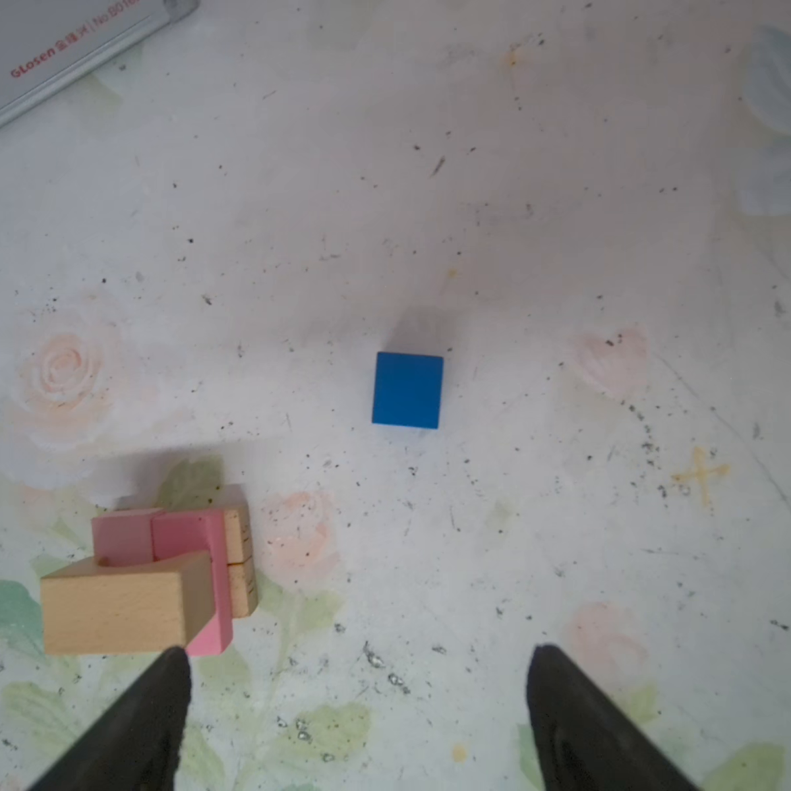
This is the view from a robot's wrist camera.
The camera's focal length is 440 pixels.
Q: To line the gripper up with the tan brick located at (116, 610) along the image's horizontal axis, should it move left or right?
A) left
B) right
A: A
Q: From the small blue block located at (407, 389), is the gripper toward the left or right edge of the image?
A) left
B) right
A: A
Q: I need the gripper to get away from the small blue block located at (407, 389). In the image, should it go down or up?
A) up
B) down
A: B
